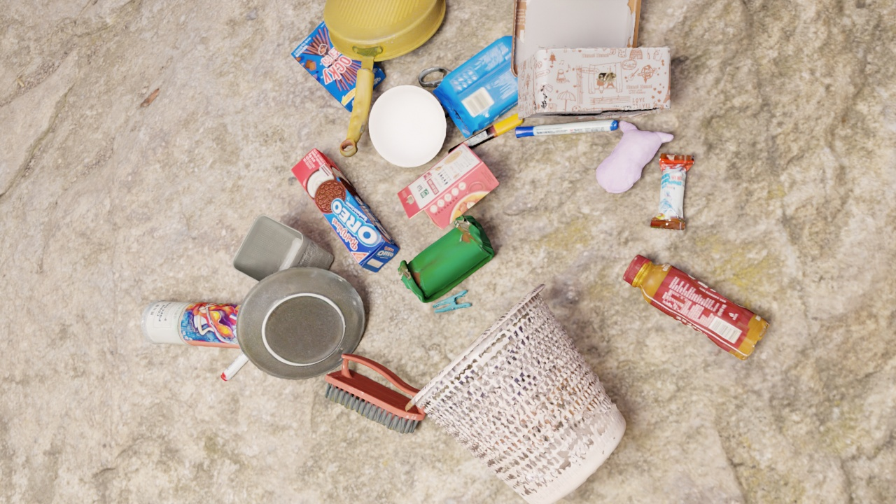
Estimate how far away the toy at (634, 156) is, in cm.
88.2
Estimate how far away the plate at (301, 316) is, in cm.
89.8
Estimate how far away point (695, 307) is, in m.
0.775
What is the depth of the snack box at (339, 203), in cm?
97.8
